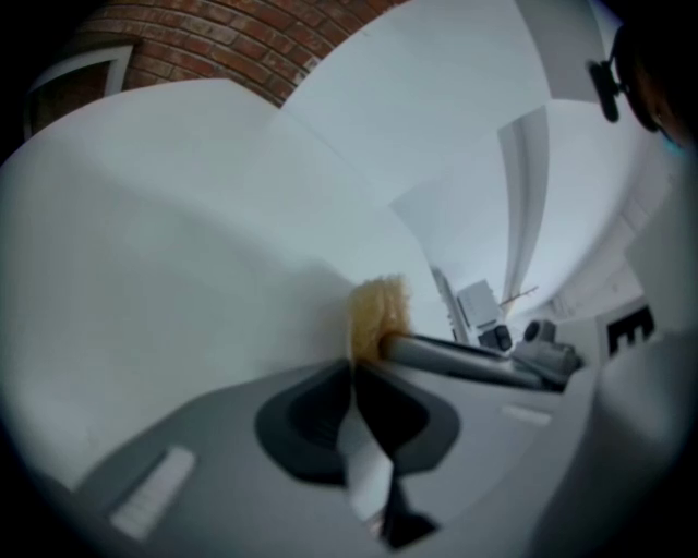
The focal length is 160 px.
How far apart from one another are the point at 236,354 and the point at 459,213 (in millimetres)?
1007

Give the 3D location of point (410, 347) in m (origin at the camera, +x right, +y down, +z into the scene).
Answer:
(0.042, 0.047, 0.106)

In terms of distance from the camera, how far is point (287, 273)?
0.403ft

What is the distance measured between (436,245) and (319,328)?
41.02 inches

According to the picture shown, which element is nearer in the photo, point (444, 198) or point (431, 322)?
point (431, 322)

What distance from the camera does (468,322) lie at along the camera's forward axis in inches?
37.93

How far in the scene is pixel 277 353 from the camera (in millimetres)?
92

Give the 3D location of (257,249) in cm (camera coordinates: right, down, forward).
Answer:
(-6.8, -2.2, 11.1)

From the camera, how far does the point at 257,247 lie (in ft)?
0.365

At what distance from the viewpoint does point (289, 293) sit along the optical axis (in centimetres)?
11.7

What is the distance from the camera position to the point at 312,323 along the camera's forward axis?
0.122 metres

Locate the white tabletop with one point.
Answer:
[164, 273]

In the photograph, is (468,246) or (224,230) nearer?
(224,230)

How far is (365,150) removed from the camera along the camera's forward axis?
359 millimetres

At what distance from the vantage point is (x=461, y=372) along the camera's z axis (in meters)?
0.077

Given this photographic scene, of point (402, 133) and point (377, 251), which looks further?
point (402, 133)

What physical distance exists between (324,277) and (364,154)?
15.50 inches

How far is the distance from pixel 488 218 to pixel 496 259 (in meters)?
0.631
